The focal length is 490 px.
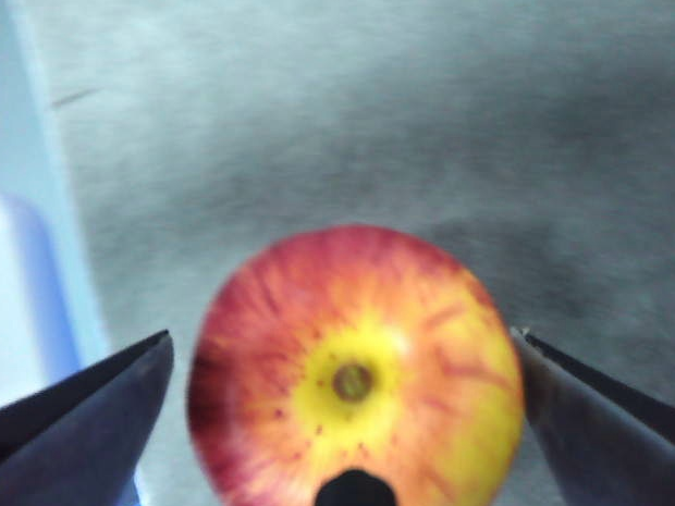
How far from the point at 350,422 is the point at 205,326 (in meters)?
0.036

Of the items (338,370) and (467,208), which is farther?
(467,208)

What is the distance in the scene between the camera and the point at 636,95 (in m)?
0.141

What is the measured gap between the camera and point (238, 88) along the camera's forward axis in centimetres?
16.7

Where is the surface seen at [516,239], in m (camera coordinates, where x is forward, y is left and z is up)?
(0.145, -0.053, 0.004)

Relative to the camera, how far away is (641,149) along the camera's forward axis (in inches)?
5.52

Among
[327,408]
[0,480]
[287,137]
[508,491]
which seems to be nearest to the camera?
[0,480]

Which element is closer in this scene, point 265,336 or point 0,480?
point 0,480

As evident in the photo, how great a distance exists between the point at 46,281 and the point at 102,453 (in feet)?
0.320

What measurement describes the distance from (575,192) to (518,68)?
42 mm

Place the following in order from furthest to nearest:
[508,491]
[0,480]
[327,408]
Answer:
[508,491] > [327,408] > [0,480]

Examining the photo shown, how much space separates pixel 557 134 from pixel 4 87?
191mm

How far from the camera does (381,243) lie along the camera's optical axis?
0.341 feet

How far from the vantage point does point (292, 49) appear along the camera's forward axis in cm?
16.4

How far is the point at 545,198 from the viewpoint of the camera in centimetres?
14.4

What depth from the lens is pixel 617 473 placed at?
0.091m

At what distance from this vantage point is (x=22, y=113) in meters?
0.178

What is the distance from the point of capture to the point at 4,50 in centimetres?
18.1

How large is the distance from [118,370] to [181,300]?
0.062 meters

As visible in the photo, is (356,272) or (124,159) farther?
(124,159)

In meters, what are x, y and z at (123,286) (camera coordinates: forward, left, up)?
(0.169, 0.073, -0.011)

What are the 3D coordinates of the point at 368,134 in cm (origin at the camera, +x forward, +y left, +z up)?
(15.7, -1.0, 3.8)

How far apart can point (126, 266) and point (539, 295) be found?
0.134 meters
